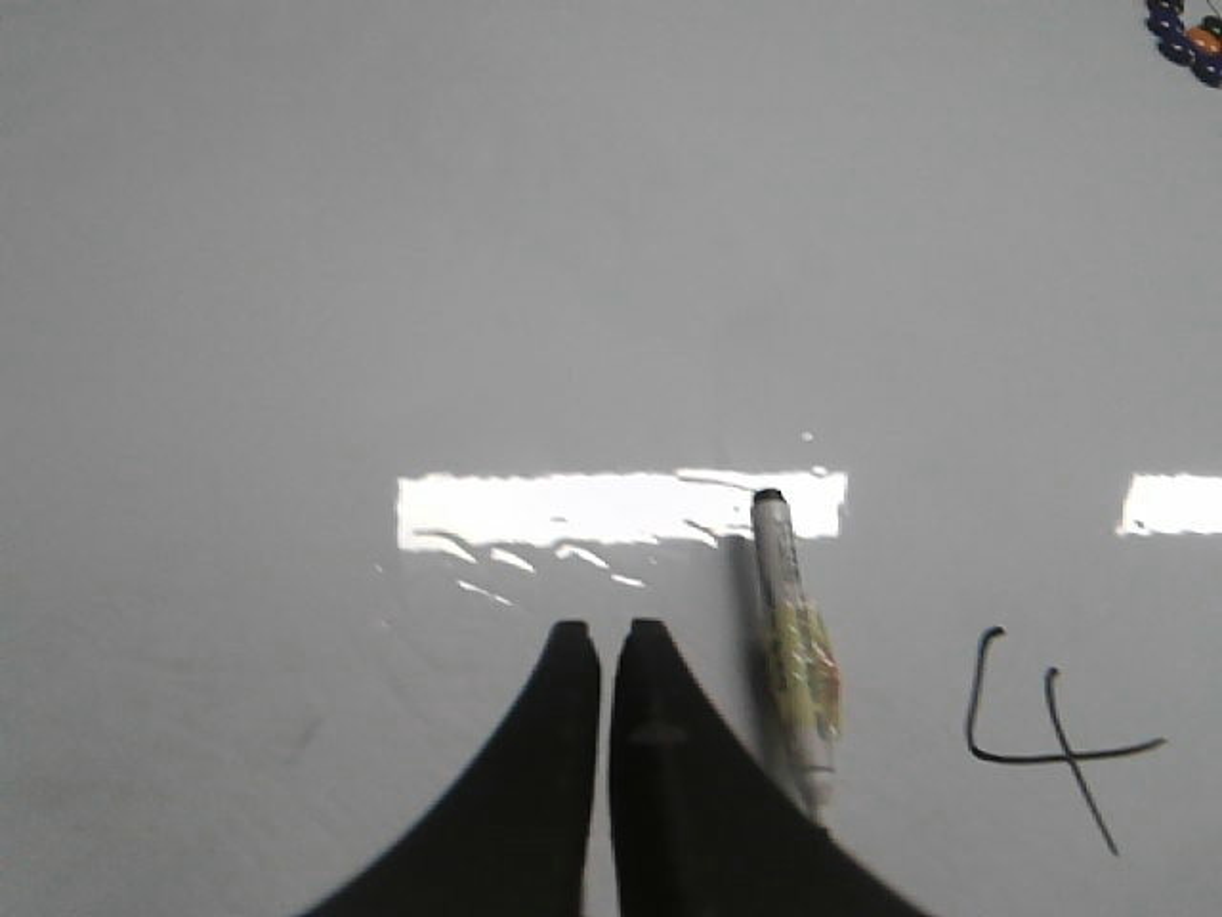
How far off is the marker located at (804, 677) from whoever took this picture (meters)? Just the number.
0.349

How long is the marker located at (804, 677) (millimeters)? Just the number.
107

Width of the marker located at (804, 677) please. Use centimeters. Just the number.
2.6

